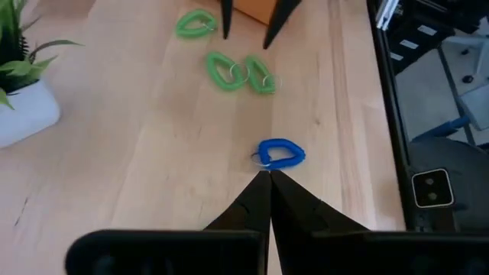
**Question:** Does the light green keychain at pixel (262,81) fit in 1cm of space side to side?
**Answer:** no

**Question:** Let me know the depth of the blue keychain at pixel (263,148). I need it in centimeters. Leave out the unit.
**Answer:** 27.3

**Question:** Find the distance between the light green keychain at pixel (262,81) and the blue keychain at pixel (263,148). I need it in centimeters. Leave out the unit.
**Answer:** 9.9

